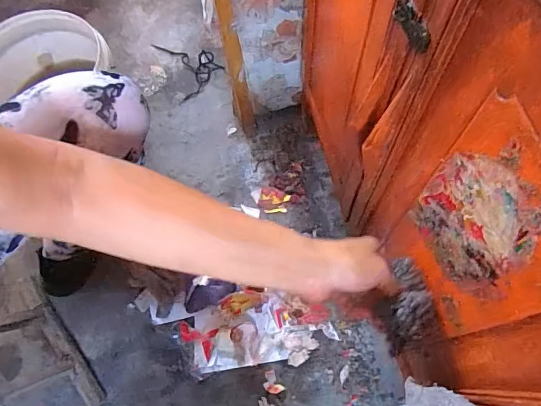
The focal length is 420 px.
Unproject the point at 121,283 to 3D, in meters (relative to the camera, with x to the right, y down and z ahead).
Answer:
(-0.286, 0.153, 0.806)

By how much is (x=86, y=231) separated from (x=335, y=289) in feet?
0.76

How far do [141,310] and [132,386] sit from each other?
0.437 feet

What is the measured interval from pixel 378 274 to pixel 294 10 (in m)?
0.47

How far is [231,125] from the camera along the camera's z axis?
0.96 metres

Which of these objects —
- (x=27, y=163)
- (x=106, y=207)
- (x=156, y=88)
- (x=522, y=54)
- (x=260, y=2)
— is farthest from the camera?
(x=156, y=88)

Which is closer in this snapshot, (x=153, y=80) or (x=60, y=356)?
(x=60, y=356)

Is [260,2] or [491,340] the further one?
[260,2]

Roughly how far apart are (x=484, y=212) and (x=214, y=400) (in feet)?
2.06

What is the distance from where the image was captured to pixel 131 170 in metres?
0.38

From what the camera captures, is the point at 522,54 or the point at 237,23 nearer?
the point at 522,54

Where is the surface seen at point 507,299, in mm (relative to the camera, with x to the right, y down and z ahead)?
(161, 66, 283)

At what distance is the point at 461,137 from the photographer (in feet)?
0.95

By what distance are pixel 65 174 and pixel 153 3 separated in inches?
37.23

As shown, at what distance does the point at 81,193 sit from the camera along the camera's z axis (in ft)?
1.14

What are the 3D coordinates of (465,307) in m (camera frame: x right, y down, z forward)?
(0.163, 0.088, 0.349)

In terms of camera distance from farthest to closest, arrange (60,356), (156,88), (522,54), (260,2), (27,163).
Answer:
(156,88) → (60,356) → (260,2) → (27,163) → (522,54)

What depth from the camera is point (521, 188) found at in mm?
241

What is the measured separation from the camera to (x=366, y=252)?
1.350ft

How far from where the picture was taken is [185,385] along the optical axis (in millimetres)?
755

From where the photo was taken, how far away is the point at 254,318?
787 mm

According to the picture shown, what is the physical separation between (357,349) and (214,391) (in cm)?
27.0

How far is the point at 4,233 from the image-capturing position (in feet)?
1.52
